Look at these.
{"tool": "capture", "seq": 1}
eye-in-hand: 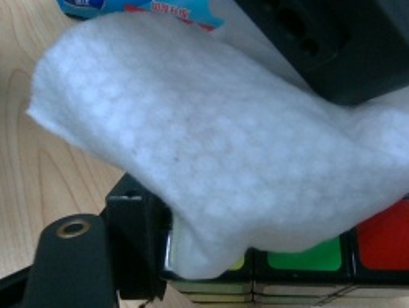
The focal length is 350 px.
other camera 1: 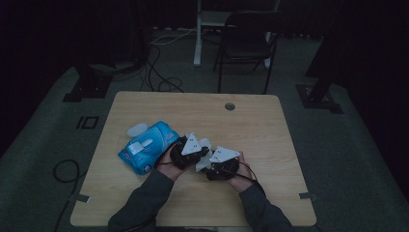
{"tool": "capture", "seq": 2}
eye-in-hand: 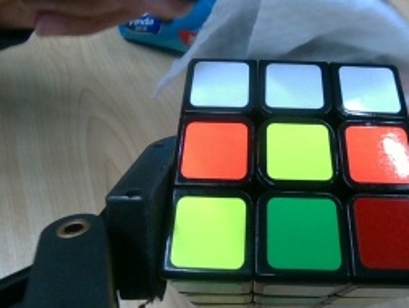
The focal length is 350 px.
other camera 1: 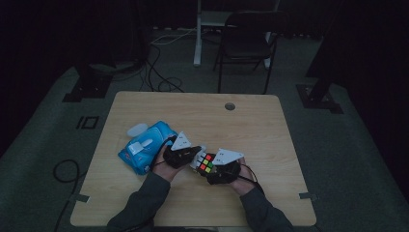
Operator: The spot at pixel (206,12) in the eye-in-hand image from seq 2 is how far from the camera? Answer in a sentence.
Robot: Along the camera's viewing axis, the spot at pixel (206,12) in the eye-in-hand image from seq 2 is 24.3 centimeters out.
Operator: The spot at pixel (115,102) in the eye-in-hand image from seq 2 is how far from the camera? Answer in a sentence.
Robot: The distance between the camera and the spot at pixel (115,102) in the eye-in-hand image from seq 2 comes out to 25.1 centimeters.
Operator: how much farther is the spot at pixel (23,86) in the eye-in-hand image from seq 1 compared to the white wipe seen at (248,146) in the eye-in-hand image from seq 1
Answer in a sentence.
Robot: Relative to the white wipe seen at (248,146) in the eye-in-hand image from seq 1, the spot at pixel (23,86) in the eye-in-hand image from seq 1 is further back by 16.3 centimeters.
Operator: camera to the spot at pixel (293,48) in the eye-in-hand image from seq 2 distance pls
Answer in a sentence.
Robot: From where the picture was taken, the spot at pixel (293,48) in the eye-in-hand image from seq 2 is about 11.6 centimeters away.
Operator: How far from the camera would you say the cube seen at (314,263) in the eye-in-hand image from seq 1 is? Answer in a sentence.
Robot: Relative to the camera, the cube seen at (314,263) in the eye-in-hand image from seq 1 sits at a depth of 6.5 centimeters.
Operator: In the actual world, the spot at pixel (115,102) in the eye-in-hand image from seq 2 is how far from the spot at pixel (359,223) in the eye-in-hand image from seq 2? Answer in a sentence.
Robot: The straight-line distance between the spot at pixel (115,102) in the eye-in-hand image from seq 2 and the spot at pixel (359,223) in the eye-in-hand image from seq 2 is 21.3 centimeters.
